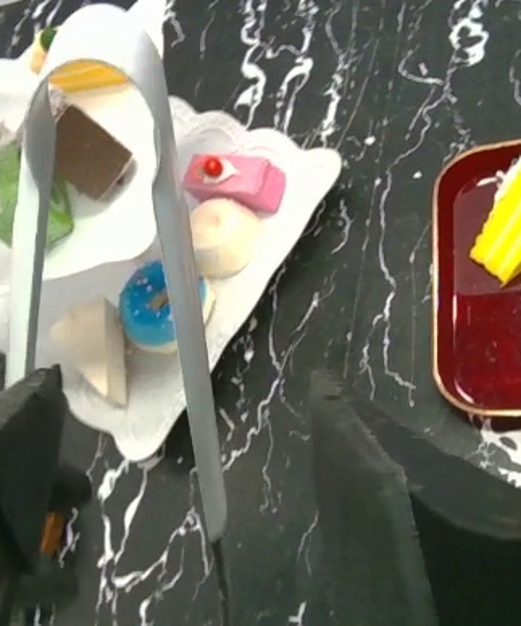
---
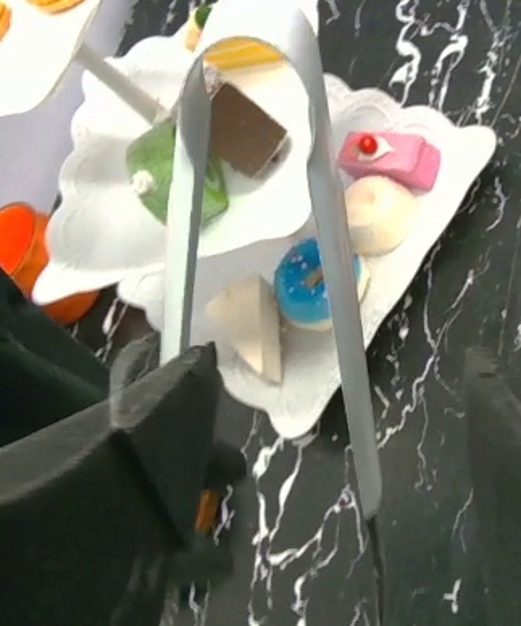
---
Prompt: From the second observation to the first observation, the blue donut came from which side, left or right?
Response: right

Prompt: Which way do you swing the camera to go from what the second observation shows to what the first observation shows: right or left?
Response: right

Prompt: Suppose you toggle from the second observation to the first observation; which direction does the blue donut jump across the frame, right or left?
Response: left

